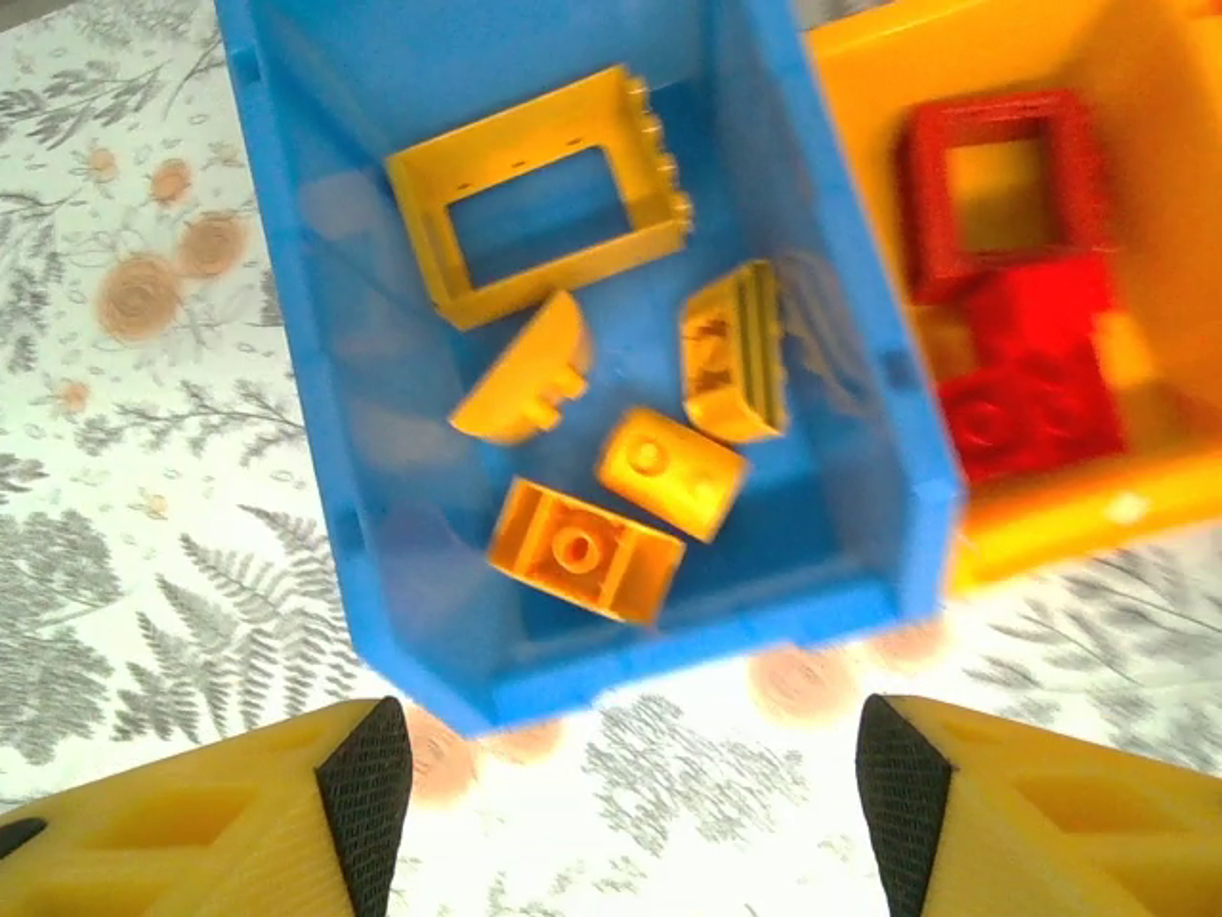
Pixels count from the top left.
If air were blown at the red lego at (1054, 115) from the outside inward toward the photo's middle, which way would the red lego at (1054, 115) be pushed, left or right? left
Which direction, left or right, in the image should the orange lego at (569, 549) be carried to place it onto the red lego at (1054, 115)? right
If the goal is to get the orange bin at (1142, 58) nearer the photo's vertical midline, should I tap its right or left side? right
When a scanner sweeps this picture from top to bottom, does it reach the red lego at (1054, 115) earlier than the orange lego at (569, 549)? yes
